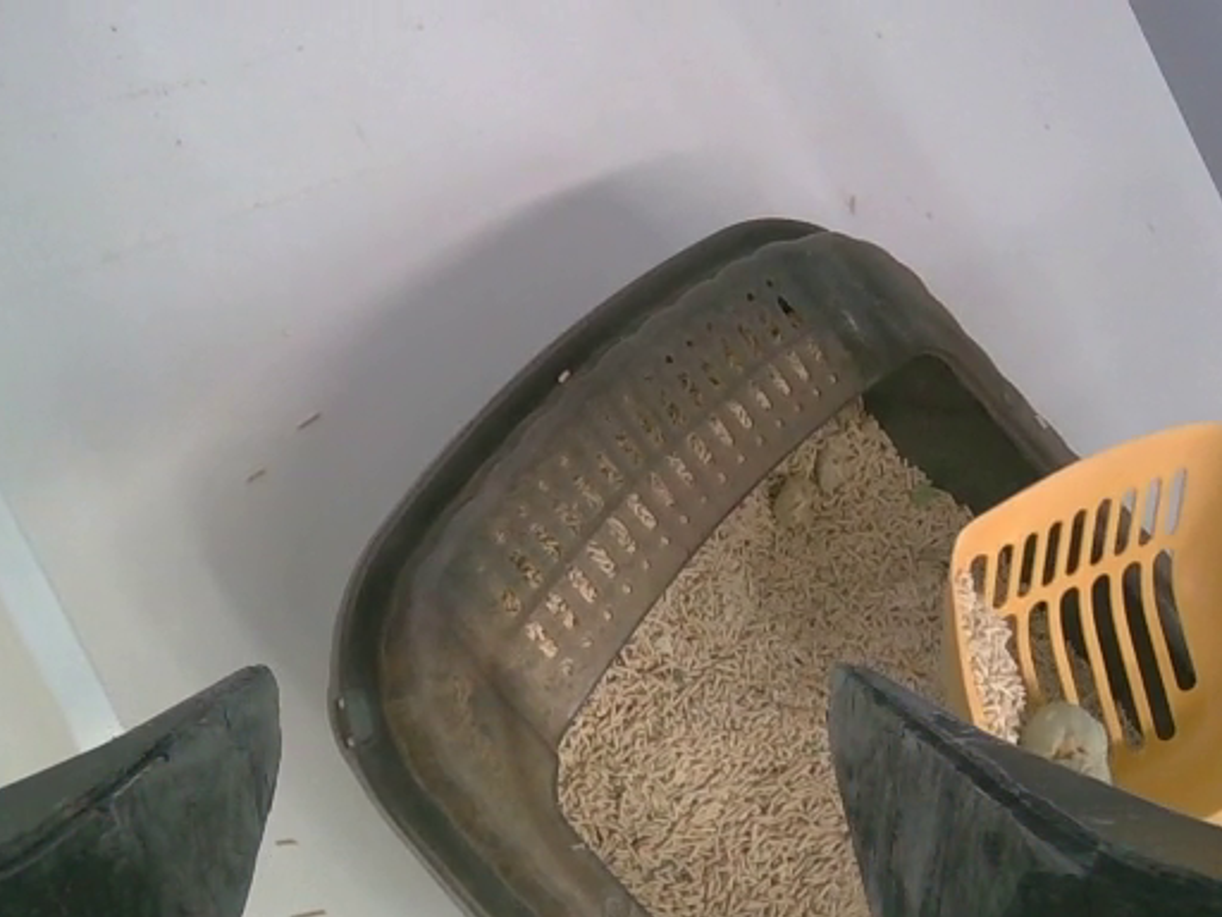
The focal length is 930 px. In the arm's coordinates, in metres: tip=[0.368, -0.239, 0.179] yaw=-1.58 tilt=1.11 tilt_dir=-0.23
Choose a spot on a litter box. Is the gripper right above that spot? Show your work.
Litter box: at (507, 579)
Spot straight below the gripper: (407, 713)
Offset right in the picture ~ 0.026 m
Offset up in the picture ~ 0.036 m
Picture right, in the arm's axes = (cos(yaw), sin(yaw)) = (cos(-1.58), sin(-1.58)) = (-0.009, -1.000)
Picture up, in the arm's axes = (-sin(yaw), cos(yaw)) = (1.000, -0.009)
Move = offset right * picture right + offset up * picture up = 0.026 * (-0.009, -1.000) + 0.036 * (1.000, -0.009) = (0.036, -0.026) m
New position = tip + move = (0.368, -0.239) + (0.036, -0.026) = (0.404, -0.265) m
Distance to move = sqrt(0.036**2 + (-0.026)**2) = 0.044 m
Lined up (within 0.02 m)? 0.044 >= 0.02, so no
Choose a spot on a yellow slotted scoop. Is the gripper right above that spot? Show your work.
Yellow slotted scoop: at (1139, 571)
Spot straight below the gripper: (407, 713)
Offset right in the picture ~ 0.195 m
Offset up in the picture ~ 0.039 m
Picture right, in the arm's axes = (cos(yaw), sin(yaw)) = (cos(-1.58), sin(-1.58)) = (-0.009, -1.000)
Picture up, in the arm's axes = (-sin(yaw), cos(yaw)) = (1.000, -0.009)
Move = offset right * picture right + offset up * picture up = 0.195 * (-0.009, -1.000) + 0.039 * (1.000, -0.009) = (0.037, -0.195) m
New position = tip + move = (0.368, -0.239) + (0.037, -0.195) = (0.405, -0.434) m
Distance to move = sqrt(0.037**2 + (-0.195)**2) = 0.198 m
Lined up (within 0.02 m)? 0.198 >= 0.02, so no
